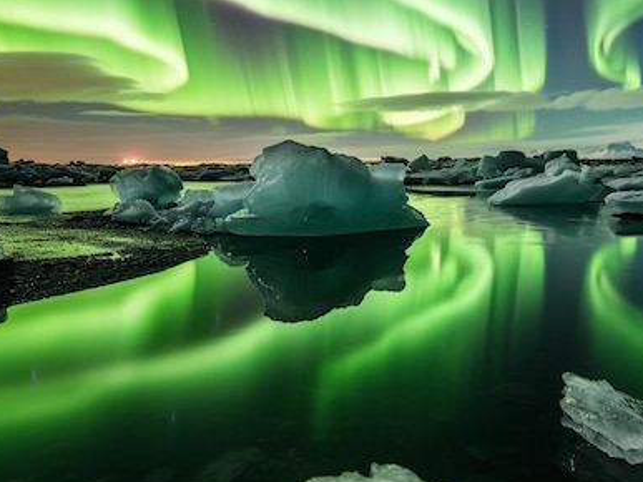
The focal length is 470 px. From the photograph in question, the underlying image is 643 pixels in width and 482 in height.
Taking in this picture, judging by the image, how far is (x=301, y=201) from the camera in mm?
9637

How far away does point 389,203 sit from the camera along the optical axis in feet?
34.2

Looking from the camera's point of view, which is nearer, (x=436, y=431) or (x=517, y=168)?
(x=436, y=431)

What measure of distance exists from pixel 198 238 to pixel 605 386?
337 inches

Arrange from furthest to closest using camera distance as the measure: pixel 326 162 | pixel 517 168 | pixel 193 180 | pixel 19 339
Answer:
pixel 193 180 → pixel 517 168 → pixel 326 162 → pixel 19 339

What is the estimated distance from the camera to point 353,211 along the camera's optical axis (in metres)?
10.1

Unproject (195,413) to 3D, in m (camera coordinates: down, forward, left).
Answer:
(0.91, 2.61, 0.66)

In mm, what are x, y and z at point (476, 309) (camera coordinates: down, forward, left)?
(645, 4379, -1462)

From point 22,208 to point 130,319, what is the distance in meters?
13.2

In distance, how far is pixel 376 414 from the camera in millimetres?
2492

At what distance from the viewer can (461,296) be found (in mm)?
4876

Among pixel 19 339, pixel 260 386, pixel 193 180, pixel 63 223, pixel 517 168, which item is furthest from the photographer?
pixel 193 180

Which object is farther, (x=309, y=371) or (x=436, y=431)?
(x=309, y=371)

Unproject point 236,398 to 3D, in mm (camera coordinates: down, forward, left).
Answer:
(886, 2763, 473)

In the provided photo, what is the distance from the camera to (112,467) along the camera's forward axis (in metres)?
2.13

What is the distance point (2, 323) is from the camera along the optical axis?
4266mm

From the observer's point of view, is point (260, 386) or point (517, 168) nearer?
point (260, 386)

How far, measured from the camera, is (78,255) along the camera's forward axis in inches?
290

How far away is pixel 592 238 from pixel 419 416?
7.93 m

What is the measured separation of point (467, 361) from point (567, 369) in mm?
616

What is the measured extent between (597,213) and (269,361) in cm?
1398

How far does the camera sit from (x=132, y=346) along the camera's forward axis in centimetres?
370

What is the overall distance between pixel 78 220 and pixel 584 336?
41.2 ft
